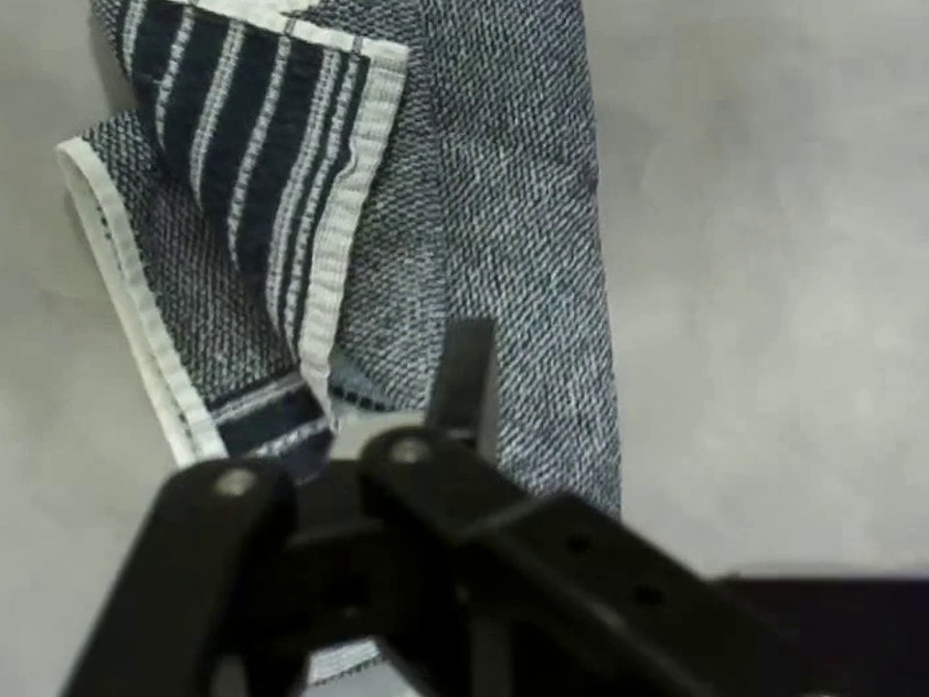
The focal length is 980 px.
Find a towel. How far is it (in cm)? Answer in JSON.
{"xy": [334, 194], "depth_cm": 36.6}
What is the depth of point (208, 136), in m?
0.36
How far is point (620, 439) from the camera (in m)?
0.41
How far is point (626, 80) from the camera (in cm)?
44.9
